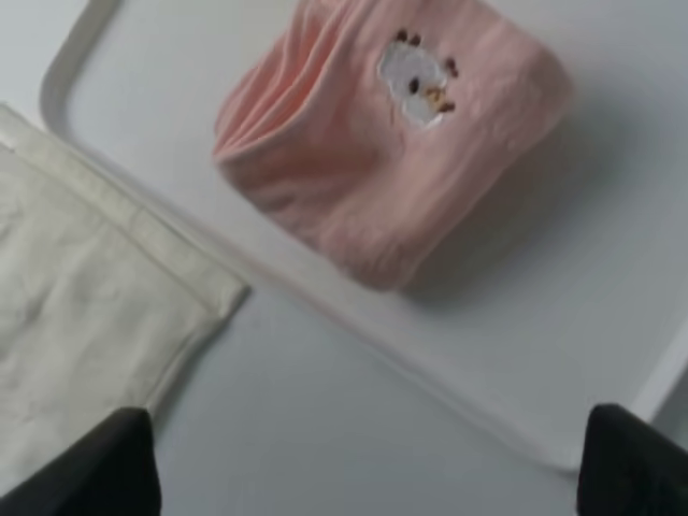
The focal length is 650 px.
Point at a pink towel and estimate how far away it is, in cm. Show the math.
Position in the image: (388, 110)
Opposite edges: (282, 37), (485, 191)
Size in pixels = √((485 - 282)² + (191 - 37)²) = 255 px
Physical size ≈ 10.9 cm
Depth = focal length × physical size / size in pixels = 650 × 10.9 / 255 = 27.8 cm
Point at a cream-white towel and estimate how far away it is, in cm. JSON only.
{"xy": [111, 300], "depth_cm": 36.1}
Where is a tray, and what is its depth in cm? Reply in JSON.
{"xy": [545, 312], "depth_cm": 31.1}
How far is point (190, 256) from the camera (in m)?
0.352
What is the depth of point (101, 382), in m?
0.360
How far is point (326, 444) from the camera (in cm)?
33.2
